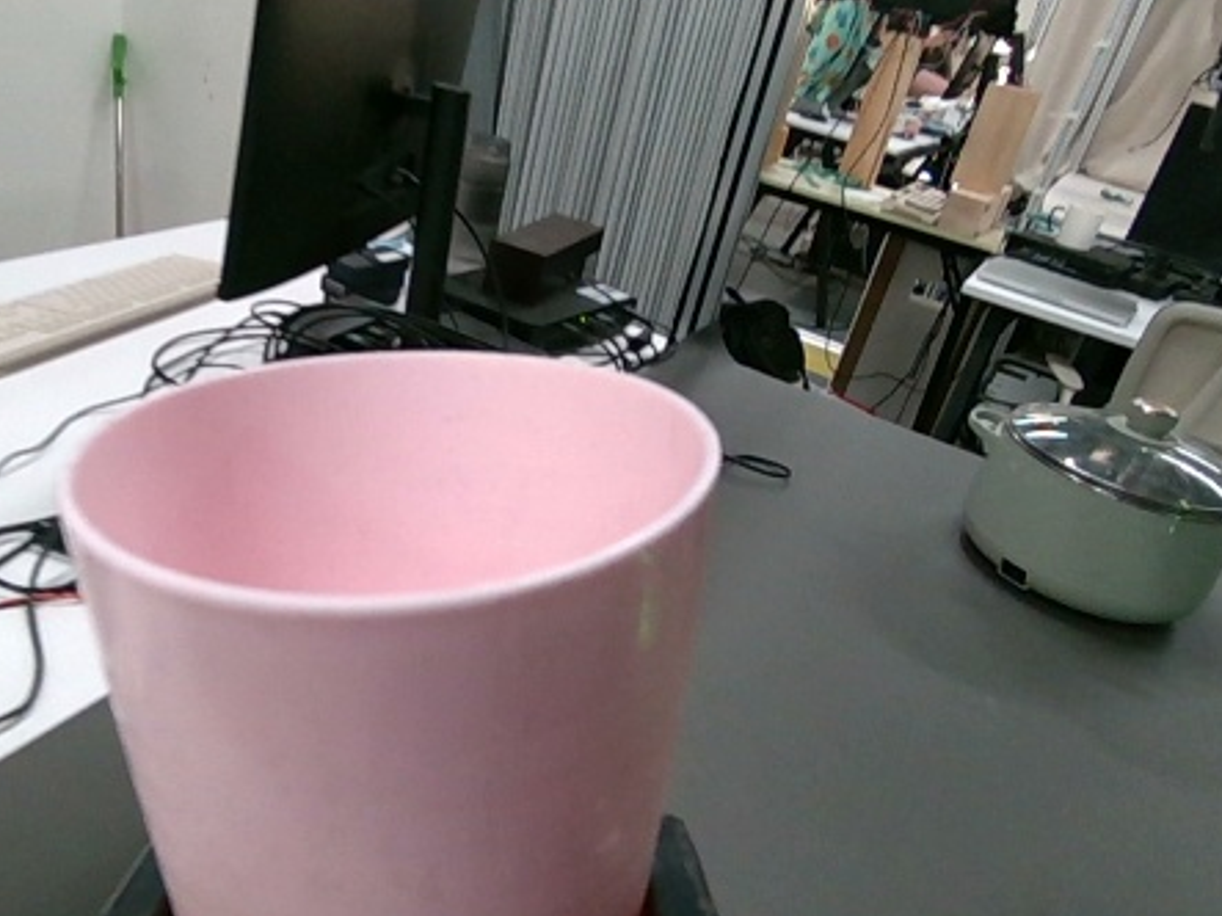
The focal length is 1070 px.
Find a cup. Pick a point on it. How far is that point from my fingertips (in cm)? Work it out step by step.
Where the fingertips would meet: pixel (427, 915), depth ≈ 16.4 cm
Cup: pixel (406, 669), depth ≈ 8.6 cm
Forward = object depth − fingertip depth = 8.6 − 16.4 = -7.8 cm
Right of the fingertips ≈ 0.3 cm
Down from the fingertips ≈ -5.0 cm
Distance = √(forward² + right² + down²) = √((-7.8)² + 0.3² + (-5.0)²) = 9.3 cm
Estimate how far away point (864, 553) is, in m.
1.061
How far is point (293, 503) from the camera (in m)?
0.146
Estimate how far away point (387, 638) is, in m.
0.084
